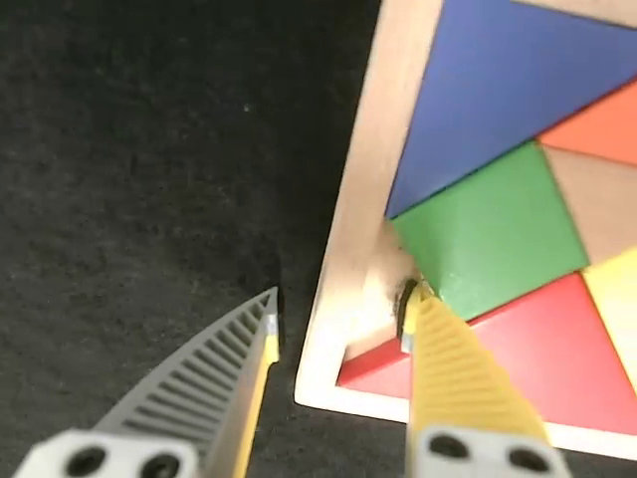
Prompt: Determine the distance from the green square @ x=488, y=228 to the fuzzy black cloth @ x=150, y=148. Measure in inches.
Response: Just about 3.2 inches.

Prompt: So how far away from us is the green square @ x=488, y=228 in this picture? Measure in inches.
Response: Close to 4.3 inches.

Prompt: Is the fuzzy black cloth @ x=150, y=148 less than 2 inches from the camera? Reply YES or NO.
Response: NO

